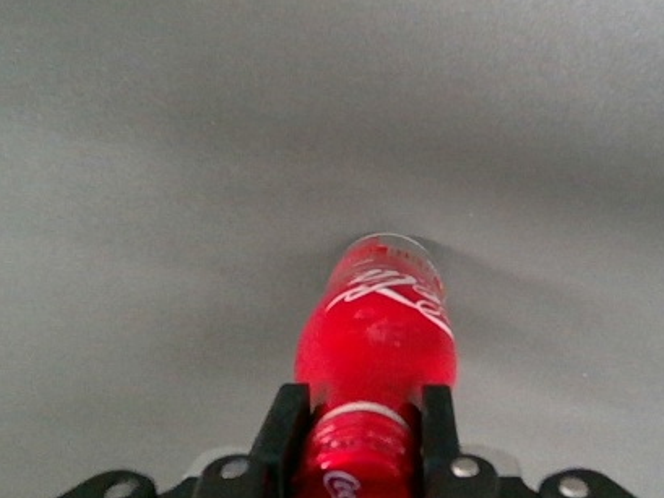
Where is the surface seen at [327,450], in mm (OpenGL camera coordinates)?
(-1, -40, -129)

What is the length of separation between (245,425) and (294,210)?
0.381 feet

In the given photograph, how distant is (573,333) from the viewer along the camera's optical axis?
0.307 meters

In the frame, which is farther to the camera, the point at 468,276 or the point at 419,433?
the point at 468,276

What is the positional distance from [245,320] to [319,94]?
0.393ft

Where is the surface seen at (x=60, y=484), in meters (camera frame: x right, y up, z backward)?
(-0.143, -0.124, -0.356)

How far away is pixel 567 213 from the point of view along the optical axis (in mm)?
298

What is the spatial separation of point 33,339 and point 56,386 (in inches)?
1.08

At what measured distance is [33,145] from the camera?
12.87 inches

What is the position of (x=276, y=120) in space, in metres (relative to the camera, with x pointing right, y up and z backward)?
(-0.026, 0.063, -0.309)

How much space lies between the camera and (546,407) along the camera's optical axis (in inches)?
12.41

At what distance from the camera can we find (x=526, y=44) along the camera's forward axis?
0.940ft

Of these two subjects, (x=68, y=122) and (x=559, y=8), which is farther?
(x=68, y=122)

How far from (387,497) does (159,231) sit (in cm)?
23.1

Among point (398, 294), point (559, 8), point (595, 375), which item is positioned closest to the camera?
point (398, 294)

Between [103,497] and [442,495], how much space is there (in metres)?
0.055

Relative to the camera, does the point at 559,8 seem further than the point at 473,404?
No

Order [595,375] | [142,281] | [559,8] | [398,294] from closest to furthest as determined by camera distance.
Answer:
1. [398,294]
2. [559,8]
3. [595,375]
4. [142,281]

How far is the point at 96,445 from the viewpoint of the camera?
350 millimetres

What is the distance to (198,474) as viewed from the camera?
0.115m

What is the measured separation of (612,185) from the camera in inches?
11.51

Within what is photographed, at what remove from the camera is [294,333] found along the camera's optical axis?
1.068 ft

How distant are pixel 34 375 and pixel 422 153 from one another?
0.233 metres
